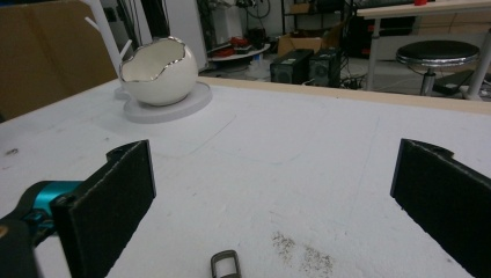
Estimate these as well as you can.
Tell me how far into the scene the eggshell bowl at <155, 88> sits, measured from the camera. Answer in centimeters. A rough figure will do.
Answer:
Around 41 centimeters.
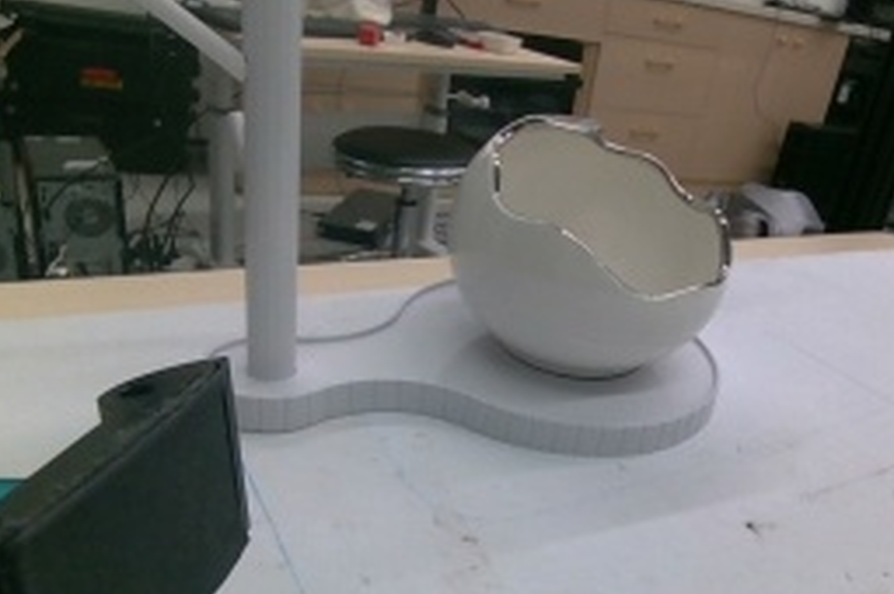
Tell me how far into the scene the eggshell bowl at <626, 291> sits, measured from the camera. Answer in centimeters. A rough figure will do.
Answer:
Around 31 centimeters.
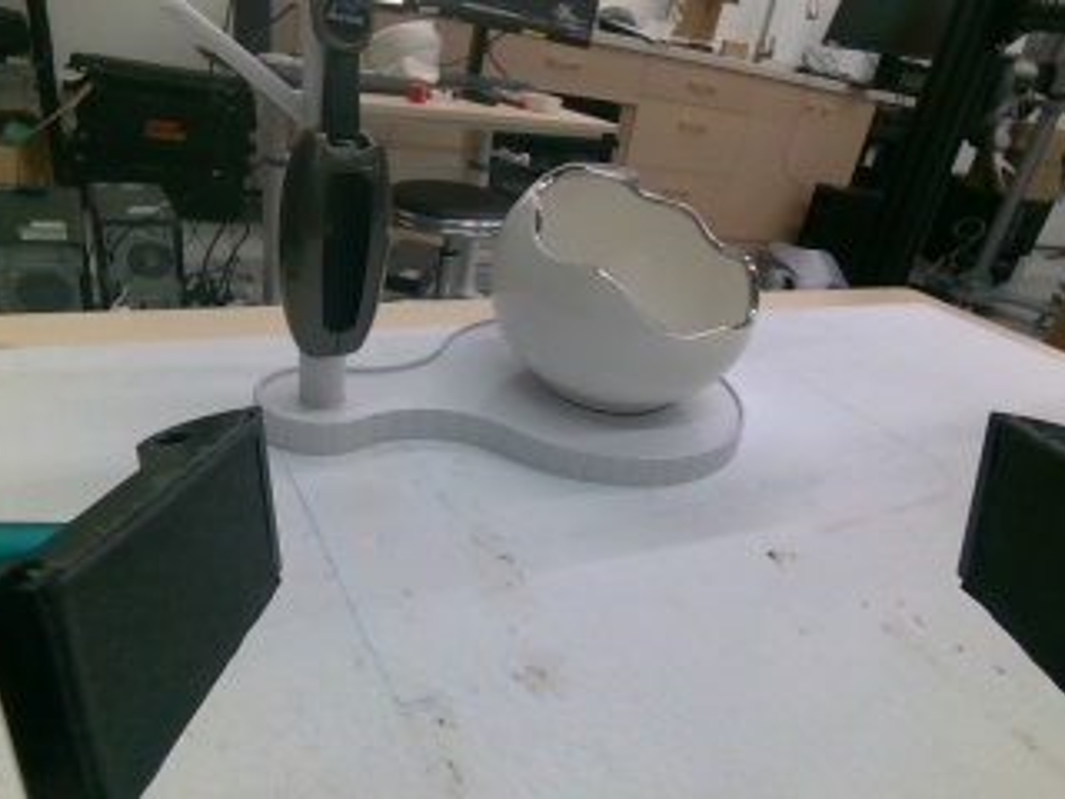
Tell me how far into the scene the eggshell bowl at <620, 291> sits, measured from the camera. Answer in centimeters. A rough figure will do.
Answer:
Around 30 centimeters.
